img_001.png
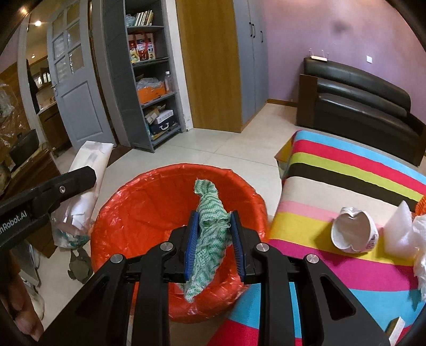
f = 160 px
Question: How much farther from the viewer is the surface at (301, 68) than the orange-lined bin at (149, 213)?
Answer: The surface at (301, 68) is more remote from the camera than the orange-lined bin at (149, 213) by 1285 millimetres.

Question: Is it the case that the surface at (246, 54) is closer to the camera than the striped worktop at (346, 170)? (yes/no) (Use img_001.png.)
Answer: No.

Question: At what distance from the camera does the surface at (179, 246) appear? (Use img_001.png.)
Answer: The surface at (179, 246) appears at a camera distance of 79 millimetres.

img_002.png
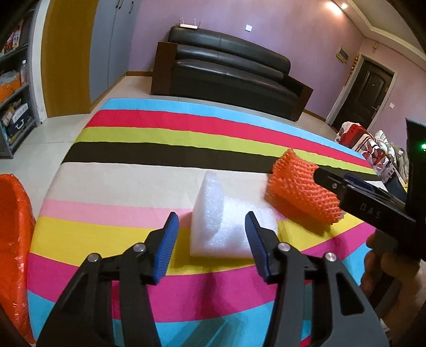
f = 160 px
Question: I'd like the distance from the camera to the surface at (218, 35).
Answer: The camera sees the surface at (218, 35) at a depth of 1478 millimetres.

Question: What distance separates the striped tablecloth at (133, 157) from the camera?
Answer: Seen from the camera, the striped tablecloth at (133, 157) lies at a depth of 196 millimetres.

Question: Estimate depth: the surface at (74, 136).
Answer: The camera sees the surface at (74, 136) at a depth of 762 millimetres.

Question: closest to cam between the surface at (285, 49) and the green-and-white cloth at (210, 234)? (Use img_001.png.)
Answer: In the depth comparison of the surface at (285, 49) and the green-and-white cloth at (210, 234), the closer one is the green-and-white cloth at (210, 234).

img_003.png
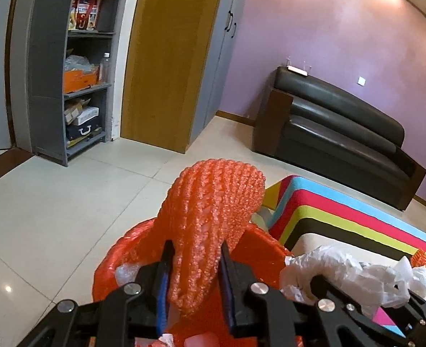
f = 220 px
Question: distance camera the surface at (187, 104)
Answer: From the viewpoint of this photo, the surface at (187, 104) is 1324 millimetres away.

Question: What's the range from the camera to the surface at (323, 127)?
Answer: Seen from the camera, the surface at (323, 127) lies at a depth of 1827 millimetres.

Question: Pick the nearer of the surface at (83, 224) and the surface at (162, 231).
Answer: Comparing the surface at (83, 224) and the surface at (162, 231), the smaller distance from the camera belongs to the surface at (162, 231).

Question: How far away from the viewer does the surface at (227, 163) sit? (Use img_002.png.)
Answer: The camera is separated from the surface at (227, 163) by 238 millimetres.

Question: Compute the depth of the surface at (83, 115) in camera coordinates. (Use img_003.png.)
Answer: The surface at (83, 115) has a depth from the camera of 1133 millimetres.

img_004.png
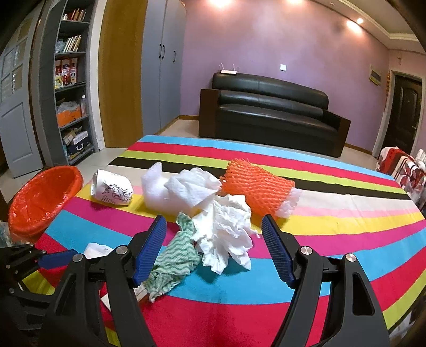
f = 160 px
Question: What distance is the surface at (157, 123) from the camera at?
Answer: Relative to the camera, the surface at (157, 123) sits at a depth of 1655 millimetres.

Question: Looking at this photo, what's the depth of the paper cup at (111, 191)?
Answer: The depth at the paper cup at (111, 191) is 226 millimetres.

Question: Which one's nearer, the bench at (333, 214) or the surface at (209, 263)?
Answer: Between the surface at (209, 263) and the bench at (333, 214), the nearer to the camera turns out to be the surface at (209, 263).

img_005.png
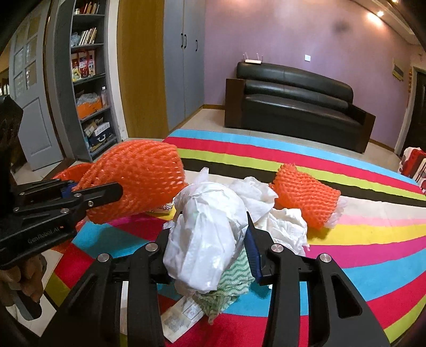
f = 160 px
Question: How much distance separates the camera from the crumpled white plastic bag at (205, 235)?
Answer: Seen from the camera, the crumpled white plastic bag at (205, 235) lies at a depth of 76 millimetres.

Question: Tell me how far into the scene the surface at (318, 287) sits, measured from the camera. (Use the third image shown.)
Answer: The range from the camera to the surface at (318, 287) is 152 millimetres.

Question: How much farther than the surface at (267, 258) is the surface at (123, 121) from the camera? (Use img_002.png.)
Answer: The offset in depth of the surface at (123, 121) relative to the surface at (267, 258) is 177 millimetres.

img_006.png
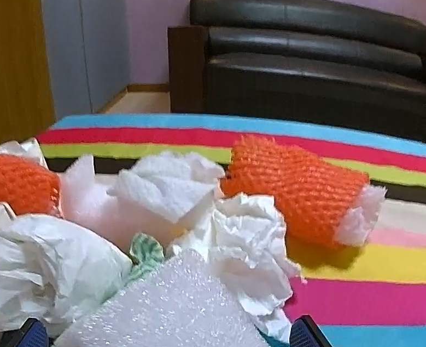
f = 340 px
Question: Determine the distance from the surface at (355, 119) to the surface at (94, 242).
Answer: Measured in 3D, the distance from the surface at (355, 119) to the surface at (94, 242) is 1813 millimetres.

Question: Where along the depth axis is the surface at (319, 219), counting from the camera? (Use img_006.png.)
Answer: Seen from the camera, the surface at (319, 219) lies at a depth of 234 millimetres.

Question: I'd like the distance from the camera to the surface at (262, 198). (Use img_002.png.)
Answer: In camera coordinates, the surface at (262, 198) has a depth of 209 millimetres.

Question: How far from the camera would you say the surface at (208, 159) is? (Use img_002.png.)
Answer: The surface at (208, 159) has a depth from the camera of 231 millimetres.

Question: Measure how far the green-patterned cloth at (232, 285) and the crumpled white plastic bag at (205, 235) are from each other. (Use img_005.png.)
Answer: The real-world distance between the green-patterned cloth at (232, 285) and the crumpled white plastic bag at (205, 235) is approximately 102 millimetres.

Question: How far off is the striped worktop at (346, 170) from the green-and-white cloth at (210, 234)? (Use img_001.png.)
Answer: Going straight from the green-and-white cloth at (210, 234) to the striped worktop at (346, 170) covers 313 millimetres.

